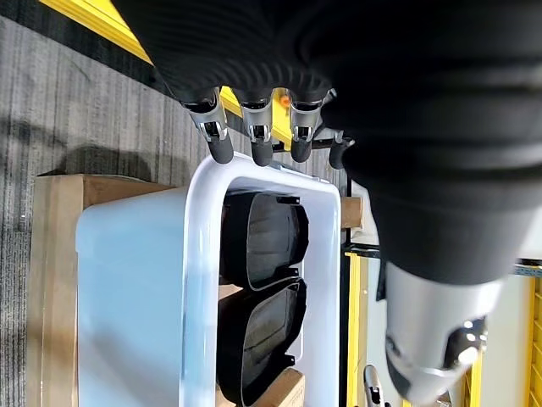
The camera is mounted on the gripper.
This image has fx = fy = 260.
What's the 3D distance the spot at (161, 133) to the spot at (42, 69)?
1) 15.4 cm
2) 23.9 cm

2

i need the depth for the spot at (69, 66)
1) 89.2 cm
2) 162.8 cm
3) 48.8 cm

3

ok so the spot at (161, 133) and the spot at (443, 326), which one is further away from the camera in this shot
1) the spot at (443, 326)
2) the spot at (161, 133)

2

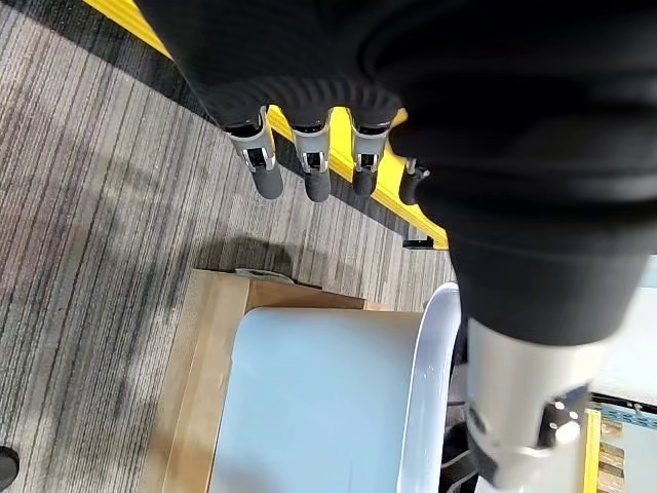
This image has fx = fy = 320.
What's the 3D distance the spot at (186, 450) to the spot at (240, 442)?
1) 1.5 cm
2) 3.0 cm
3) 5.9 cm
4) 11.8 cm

4

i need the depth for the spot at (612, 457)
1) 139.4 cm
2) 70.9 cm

1

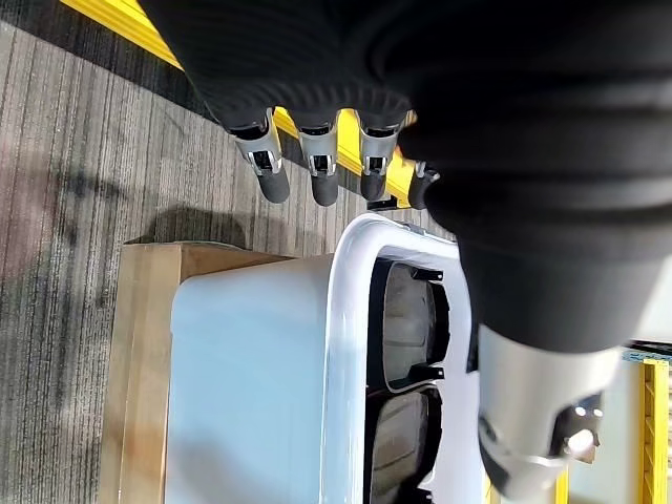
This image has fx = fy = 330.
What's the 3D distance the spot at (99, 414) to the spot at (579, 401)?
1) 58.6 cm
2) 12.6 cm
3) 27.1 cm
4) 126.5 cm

1

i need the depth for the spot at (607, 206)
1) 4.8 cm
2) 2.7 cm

1

